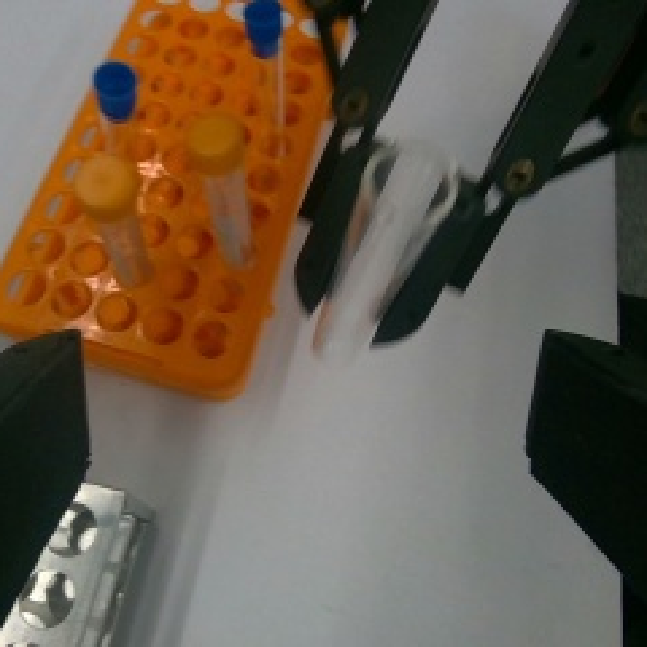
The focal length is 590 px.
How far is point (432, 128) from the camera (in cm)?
37.1
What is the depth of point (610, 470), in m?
0.08
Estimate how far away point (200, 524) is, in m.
0.28
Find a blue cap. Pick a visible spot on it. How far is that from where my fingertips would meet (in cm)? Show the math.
Where the fingertips would meet: pixel (309, 357), depth ≈ 11.2 cm
Blue cap: pixel (114, 79), depth ≈ 21.2 cm
Forward = object depth - fingertip depth = 21.2 - 11.2 = 10.0 cm
Right of the fingertips ≈ -6.1 cm
Down from the fingertips ≈ -9.5 cm
Total distance = √(forward² + right² + down²) = √(10.0² + (-6.1)² + (-9.5)²) = 15.1 cm
